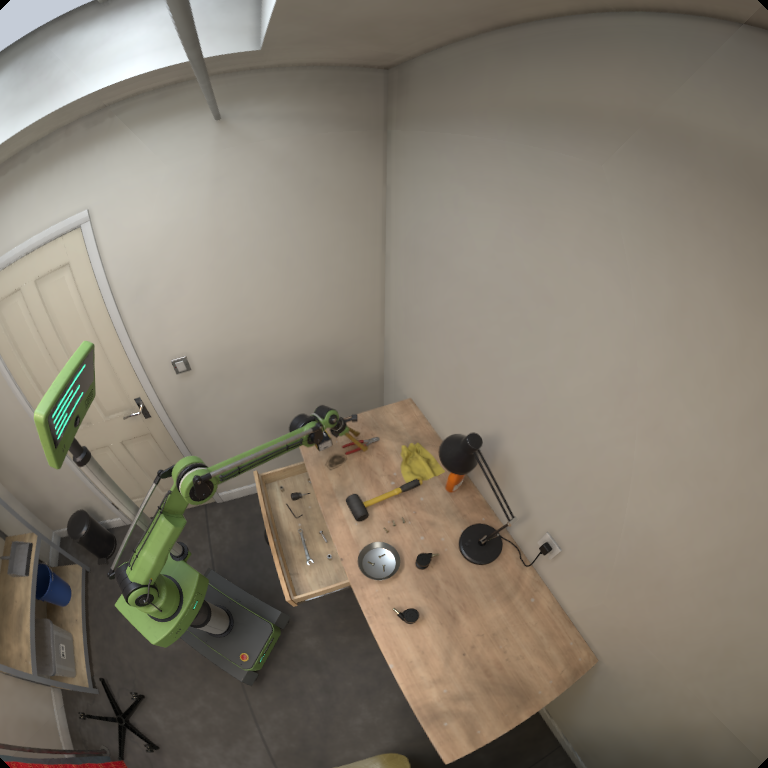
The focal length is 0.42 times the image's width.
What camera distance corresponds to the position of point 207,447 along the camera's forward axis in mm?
1748

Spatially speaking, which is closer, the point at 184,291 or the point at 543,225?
the point at 543,225

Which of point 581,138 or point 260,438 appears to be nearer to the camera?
point 581,138

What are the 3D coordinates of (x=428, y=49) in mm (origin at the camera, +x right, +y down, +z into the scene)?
(148, -1115, 653)

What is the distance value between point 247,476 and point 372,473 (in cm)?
118.3

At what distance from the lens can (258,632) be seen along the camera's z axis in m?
1.237

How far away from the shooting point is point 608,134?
15.08 inches

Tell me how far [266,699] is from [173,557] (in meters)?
1.057

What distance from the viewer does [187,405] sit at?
1.524m

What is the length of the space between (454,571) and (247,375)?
1.336 m

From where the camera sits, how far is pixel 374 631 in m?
0.828

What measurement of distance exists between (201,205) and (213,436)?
4.199ft

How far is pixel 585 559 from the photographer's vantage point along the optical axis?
73.0 cm

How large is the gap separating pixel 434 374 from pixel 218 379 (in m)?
1.084

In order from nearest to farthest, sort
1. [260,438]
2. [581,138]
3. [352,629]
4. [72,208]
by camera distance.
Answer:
[581,138] < [72,208] < [352,629] < [260,438]

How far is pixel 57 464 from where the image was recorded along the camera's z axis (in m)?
0.428

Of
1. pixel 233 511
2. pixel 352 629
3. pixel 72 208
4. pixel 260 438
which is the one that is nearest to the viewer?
pixel 72 208

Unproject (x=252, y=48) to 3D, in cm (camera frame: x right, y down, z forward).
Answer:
(-40.9, -104.4, 54.9)

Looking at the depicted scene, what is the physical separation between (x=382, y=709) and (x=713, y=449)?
186.9 cm

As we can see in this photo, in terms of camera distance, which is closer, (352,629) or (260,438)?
(352,629)

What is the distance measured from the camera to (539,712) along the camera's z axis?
971 mm

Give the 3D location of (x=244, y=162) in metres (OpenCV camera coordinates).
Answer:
(-0.548, -0.870, 0.978)

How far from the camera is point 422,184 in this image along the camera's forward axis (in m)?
1.031
